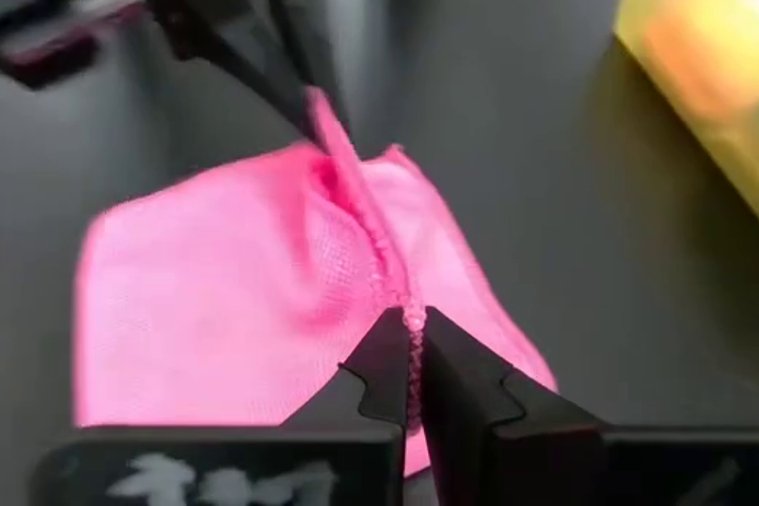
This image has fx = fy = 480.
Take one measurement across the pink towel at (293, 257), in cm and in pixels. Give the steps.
True size ≈ 17.2 cm
Opposite edges: (78, 285), (460, 236)
Apparent size = √((460 − 78)² + (285 − 236)²) = 385 px
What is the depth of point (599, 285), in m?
0.211
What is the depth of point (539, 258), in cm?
21.9
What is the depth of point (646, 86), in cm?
29.1
